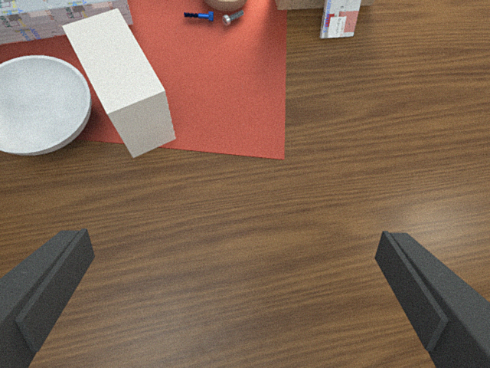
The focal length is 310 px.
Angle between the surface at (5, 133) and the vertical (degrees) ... 48
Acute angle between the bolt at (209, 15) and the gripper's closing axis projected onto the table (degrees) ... 2
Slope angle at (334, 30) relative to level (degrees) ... 59
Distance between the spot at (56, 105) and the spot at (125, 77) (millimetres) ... 122
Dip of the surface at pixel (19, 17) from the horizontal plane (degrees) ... 89
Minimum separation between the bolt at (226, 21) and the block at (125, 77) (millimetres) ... 121
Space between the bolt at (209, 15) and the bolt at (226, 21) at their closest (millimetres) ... 10
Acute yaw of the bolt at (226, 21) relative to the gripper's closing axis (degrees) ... 37
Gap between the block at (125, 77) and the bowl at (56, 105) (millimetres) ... 5
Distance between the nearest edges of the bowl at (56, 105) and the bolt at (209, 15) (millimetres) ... 143
